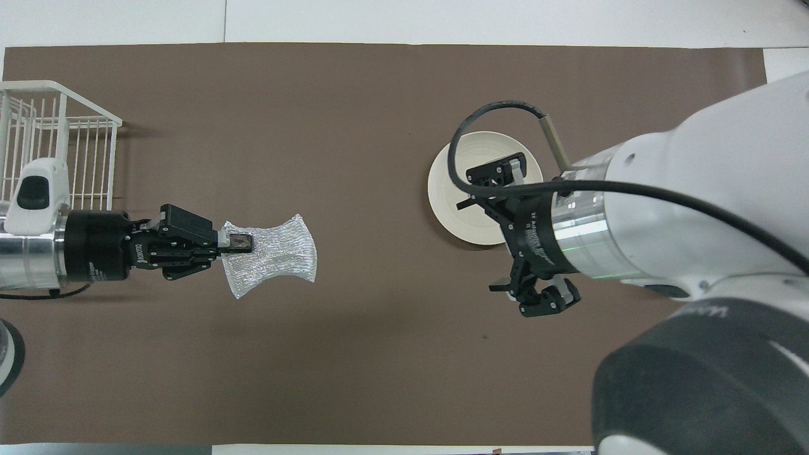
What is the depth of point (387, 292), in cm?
84.5
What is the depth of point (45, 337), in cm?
83.7
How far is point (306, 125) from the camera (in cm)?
88.3
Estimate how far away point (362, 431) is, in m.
0.81
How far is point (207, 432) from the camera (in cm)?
80.8
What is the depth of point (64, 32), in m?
0.92
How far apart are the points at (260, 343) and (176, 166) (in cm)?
38.9
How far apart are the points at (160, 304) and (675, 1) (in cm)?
120.6
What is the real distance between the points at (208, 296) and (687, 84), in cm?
103.5
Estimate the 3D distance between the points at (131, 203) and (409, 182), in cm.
54.5
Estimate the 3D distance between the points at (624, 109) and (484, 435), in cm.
69.2
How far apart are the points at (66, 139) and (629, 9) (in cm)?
117.1
